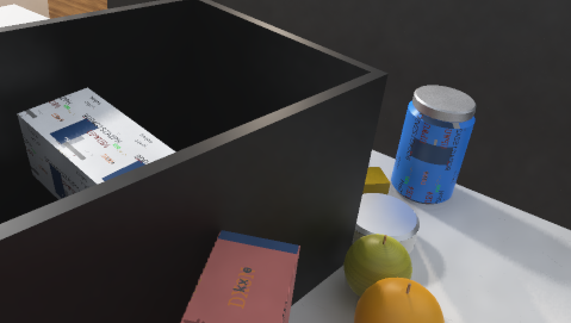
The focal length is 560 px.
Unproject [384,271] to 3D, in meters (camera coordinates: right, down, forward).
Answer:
(0.092, 0.101, 0.521)

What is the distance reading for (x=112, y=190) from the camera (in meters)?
0.304

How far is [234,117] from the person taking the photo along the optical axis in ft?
2.074

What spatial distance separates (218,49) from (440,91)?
0.906 ft

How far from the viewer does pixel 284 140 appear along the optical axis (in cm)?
40.6

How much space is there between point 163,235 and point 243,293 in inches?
2.41

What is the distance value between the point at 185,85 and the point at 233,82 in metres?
0.074

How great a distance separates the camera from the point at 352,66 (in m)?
0.495

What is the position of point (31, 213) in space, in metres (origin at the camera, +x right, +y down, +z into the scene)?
(-0.126, 0.026, 0.281)

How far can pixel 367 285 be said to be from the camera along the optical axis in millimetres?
525

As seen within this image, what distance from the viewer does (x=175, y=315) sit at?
400mm

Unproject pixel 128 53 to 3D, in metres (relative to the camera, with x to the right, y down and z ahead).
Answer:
(-0.163, -0.113, 0.575)

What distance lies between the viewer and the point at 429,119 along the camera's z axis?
64.7 centimetres

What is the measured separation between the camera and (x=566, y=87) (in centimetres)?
85.9

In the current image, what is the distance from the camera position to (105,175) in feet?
1.425
